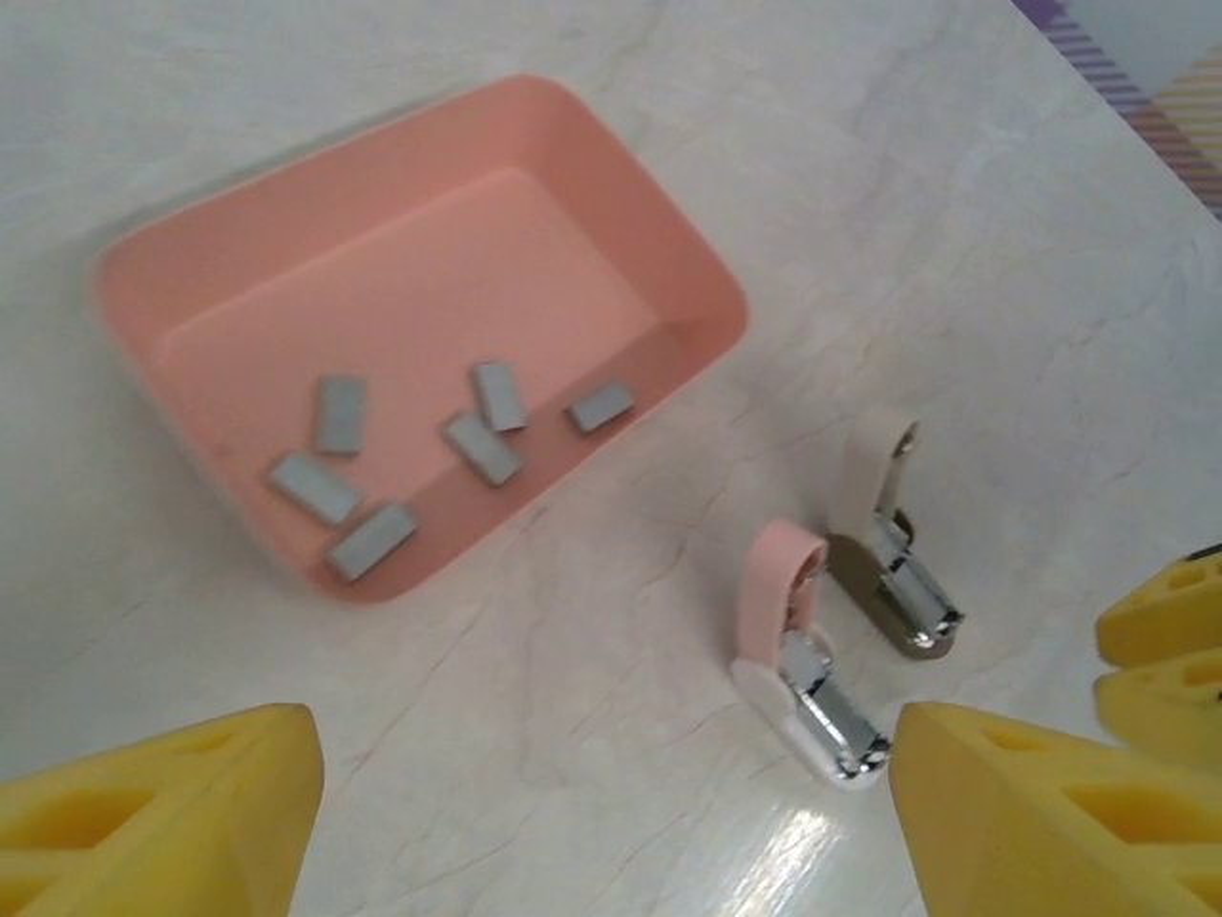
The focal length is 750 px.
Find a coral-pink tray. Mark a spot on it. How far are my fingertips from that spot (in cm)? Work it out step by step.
Where the fingertips would meet: pixel (606, 744), depth ~ 9.3 cm
Coral-pink tray: pixel (707, 268), depth ~ 27.8 cm
Forward = object depth - fingertip depth = 27.8 - 9.3 = 18.5 cm
Right of the fingertips ~ 3.9 cm
Down from the fingertips ~ -10.7 cm
Total distance = sqrt(forward**2 + right**2 + down**2) = sqrt(18.5**2 + 3.9**2 + (-10.7)**2) = 21.7 cm
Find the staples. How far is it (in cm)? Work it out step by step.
Location: (482, 449)
Edge pixels: (454, 419), (508, 476)
Apparent size = sqrt((508 - 454)**2 + (476 - 419)**2) = 79 px
Real size ~ 2.7 cm
Depth = focal length * real size / apparent size = 750 * 2.7 / 79 = 25.6 cm
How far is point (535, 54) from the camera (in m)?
0.340
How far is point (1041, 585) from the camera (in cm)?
32.4
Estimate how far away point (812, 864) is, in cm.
25.3
